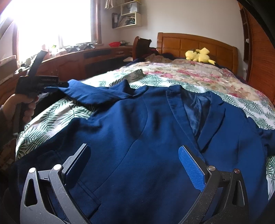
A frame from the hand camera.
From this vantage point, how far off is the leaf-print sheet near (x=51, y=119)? 23.9 centimetres
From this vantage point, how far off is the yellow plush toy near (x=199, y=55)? 113.6 centimetres
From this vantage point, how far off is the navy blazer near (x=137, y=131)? 19.1 centimetres
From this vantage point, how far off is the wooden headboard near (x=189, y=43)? 124.5 centimetres
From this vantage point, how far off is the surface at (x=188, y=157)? 8.4 centimetres
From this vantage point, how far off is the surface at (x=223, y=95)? 38.4 centimetres
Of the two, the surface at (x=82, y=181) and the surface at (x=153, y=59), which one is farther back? the surface at (x=153, y=59)
